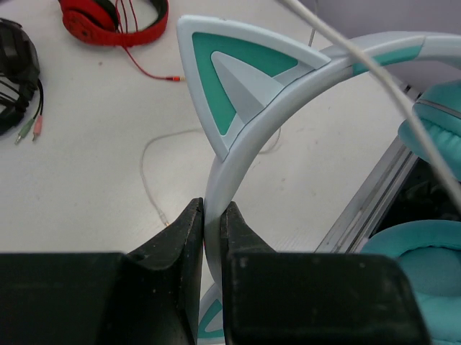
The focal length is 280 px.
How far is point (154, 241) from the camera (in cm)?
9.2
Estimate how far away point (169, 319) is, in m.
0.061
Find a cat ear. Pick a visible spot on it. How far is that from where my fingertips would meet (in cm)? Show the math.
Where the fingertips would meet: pixel (214, 207), depth: about 14.9 cm
Cat ear: pixel (239, 65), depth: about 10.1 cm
Forward = object depth - fingertip depth = 10.1 - 14.9 = -4.8 cm
Right of the fingertips: about 1.1 cm
Down from the fingertips: about -5.6 cm
Distance = sqrt(forward^2 + right^2 + down^2) = sqrt((-4.8)^2 + 1.1^2 + (-5.6)^2) = 7.5 cm
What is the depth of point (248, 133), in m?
0.110
